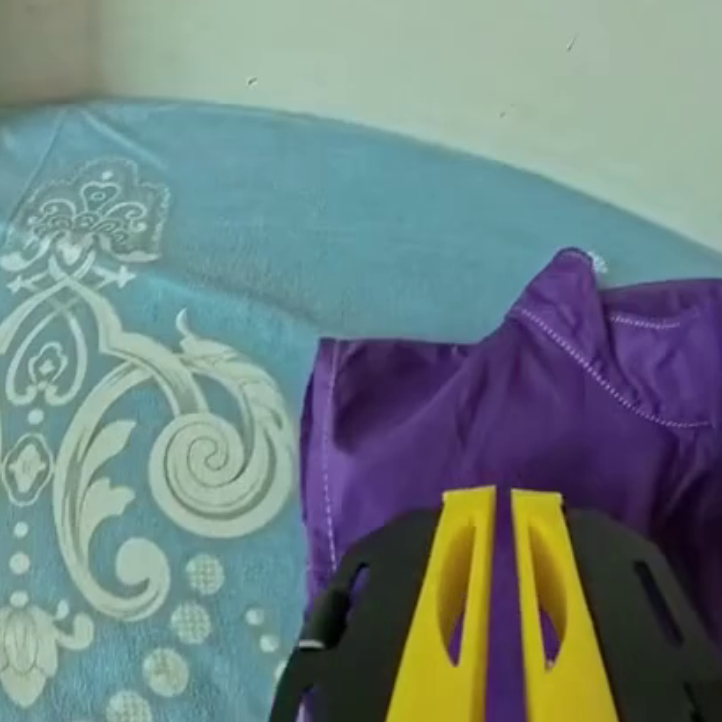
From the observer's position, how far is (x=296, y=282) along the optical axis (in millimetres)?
377

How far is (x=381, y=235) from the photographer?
1.445 ft

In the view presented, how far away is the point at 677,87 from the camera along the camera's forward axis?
0.52 meters

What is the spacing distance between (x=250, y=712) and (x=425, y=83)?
0.62 m

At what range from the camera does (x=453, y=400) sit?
0.881 feet

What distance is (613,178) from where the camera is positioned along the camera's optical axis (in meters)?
0.64

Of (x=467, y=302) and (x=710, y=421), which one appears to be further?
(x=467, y=302)

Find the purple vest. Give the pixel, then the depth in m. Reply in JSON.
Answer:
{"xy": [444, 412], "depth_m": 0.263}

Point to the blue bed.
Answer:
[4,272]

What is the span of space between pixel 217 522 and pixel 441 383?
14.5 cm

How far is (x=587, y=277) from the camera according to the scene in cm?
35.8

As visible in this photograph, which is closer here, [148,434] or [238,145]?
[148,434]

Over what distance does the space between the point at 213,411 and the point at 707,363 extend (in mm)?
349

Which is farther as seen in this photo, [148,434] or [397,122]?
[397,122]

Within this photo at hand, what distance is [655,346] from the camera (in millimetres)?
345

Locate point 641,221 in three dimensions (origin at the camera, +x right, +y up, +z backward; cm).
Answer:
(38.7, 22.7, -65.0)

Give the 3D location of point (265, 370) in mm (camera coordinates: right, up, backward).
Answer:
(-60, -4, -316)

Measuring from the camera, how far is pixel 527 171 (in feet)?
2.06

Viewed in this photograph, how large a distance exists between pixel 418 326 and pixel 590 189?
44.7 cm
